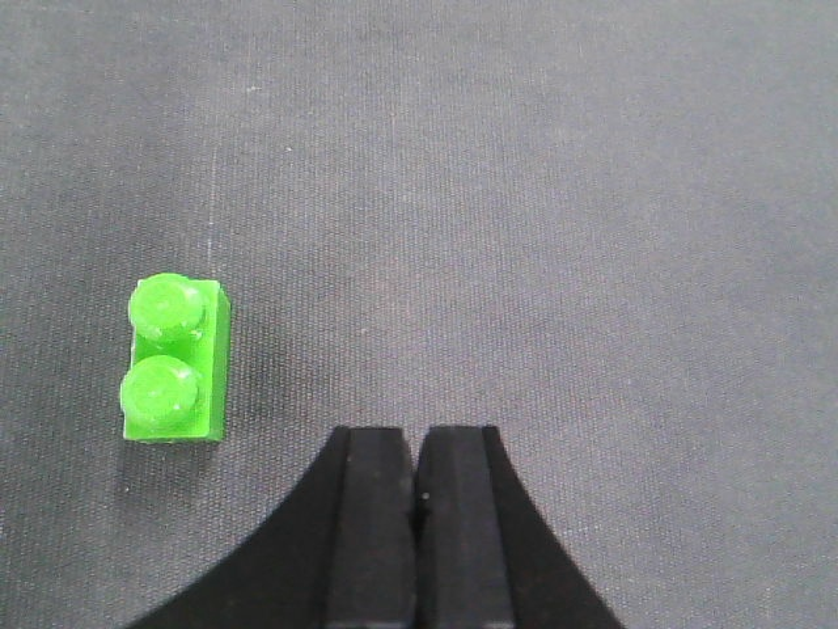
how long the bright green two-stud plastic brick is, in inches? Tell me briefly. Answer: Around 2.5in long.
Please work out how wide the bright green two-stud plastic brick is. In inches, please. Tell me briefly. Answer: About 1.6in.
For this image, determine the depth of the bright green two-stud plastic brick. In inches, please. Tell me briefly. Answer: Its depth is about 9.7in.
